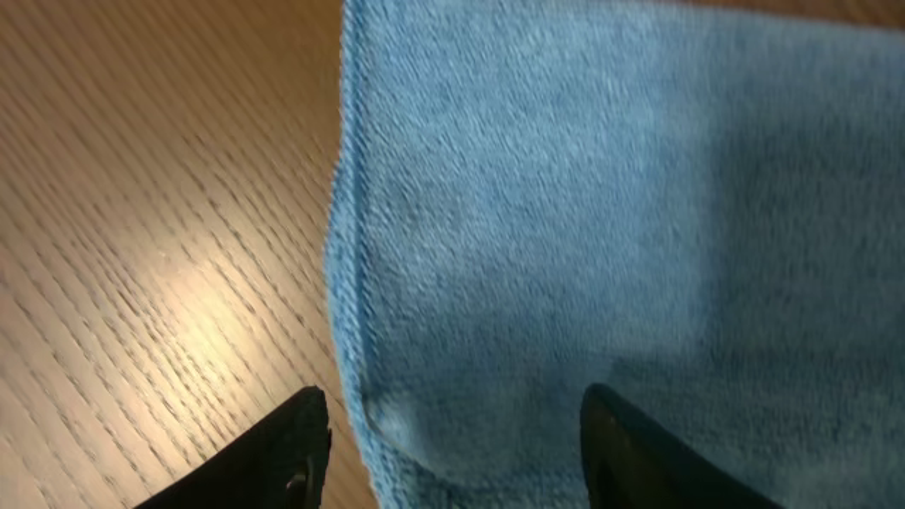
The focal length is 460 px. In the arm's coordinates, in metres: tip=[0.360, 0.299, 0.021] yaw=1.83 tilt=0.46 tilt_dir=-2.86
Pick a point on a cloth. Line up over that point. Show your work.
Cloth: at (617, 214)
Spot straight below the gripper: (449, 389)
Gap right in the image ≈ 0.044 m
Gap up in the image ≈ 0.046 m
Image right, in the arm's axes = (cos(yaw), sin(yaw)) = (cos(1.83), sin(1.83)) = (-0.256, 0.967)
Image up, in the arm's axes = (-sin(yaw), cos(yaw)) = (-0.967, -0.256)
Move = gap right · image right + gap up · image up = 0.044 · (-0.256, 0.967) + 0.046 · (-0.967, -0.256) = (-0.056, 0.031) m
Target = tip + move = (0.360, 0.299) + (-0.056, 0.031) = (0.304, 0.330) m
Length of the move = √((-0.056)² + 0.031²) = 0.064 m
Already lined up (within 0.02 m)? 0.064 ≥ 0.02, so no
